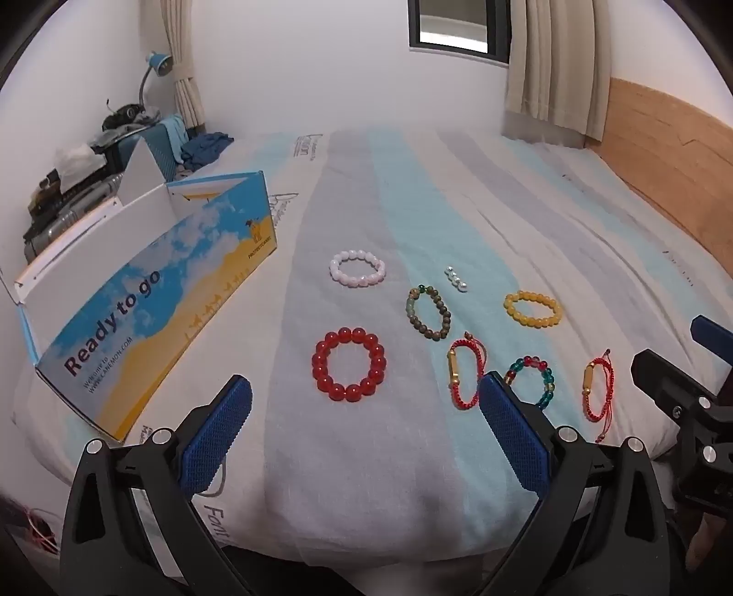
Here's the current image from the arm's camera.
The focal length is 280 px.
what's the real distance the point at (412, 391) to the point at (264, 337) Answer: 152 mm.
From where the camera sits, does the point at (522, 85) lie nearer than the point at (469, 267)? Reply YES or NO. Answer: NO.
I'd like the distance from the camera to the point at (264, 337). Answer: 269 mm.
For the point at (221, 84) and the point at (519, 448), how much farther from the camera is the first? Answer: 783 mm.
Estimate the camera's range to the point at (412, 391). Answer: 228 mm.
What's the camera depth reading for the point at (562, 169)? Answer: 873 mm.
